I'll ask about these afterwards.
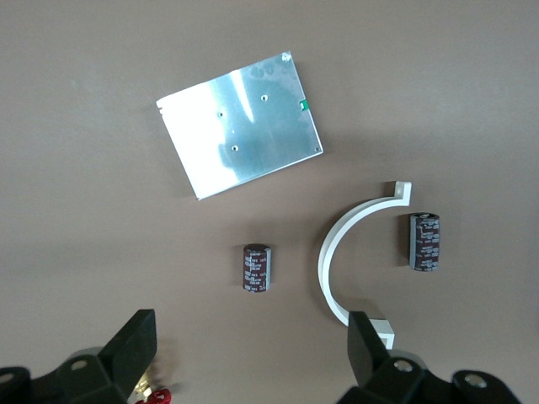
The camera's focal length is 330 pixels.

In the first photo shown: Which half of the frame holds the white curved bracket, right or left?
right
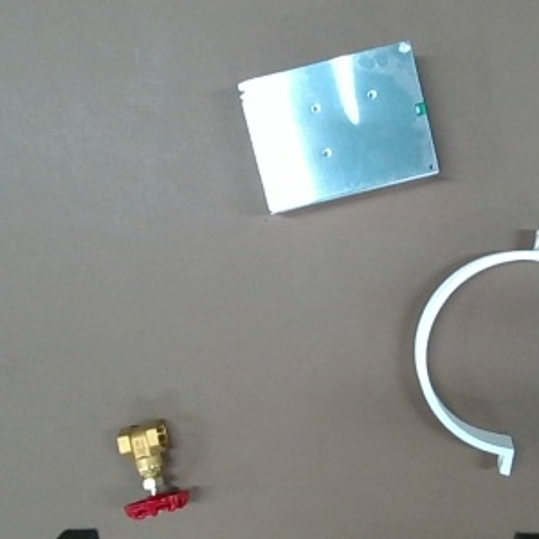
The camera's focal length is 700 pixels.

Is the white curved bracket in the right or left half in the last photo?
right
